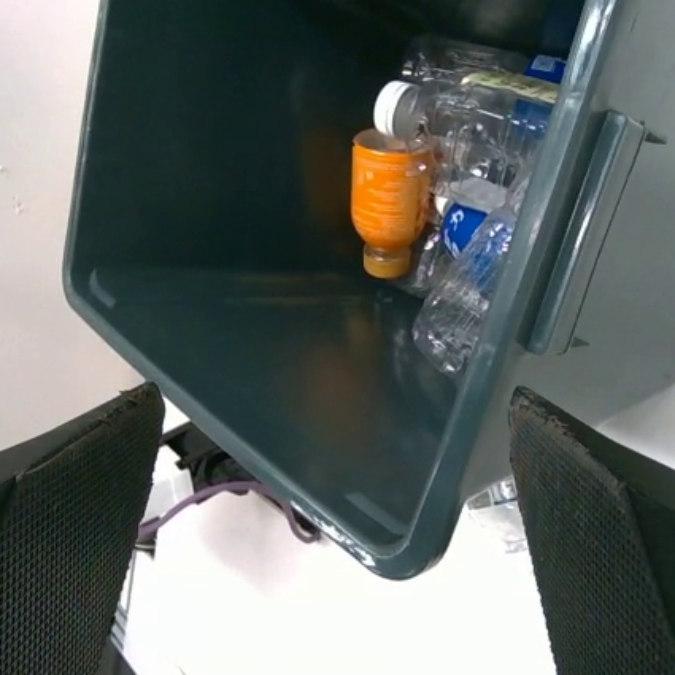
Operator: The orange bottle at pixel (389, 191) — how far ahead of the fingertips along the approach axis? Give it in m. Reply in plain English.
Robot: Roughly 0.299 m.
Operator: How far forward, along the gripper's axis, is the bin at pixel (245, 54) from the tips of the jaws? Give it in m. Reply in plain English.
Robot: 0.326 m.
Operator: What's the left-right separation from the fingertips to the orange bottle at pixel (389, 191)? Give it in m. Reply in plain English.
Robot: Estimate: 0.026 m to the right.
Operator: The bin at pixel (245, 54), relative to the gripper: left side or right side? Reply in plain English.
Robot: Should be left.
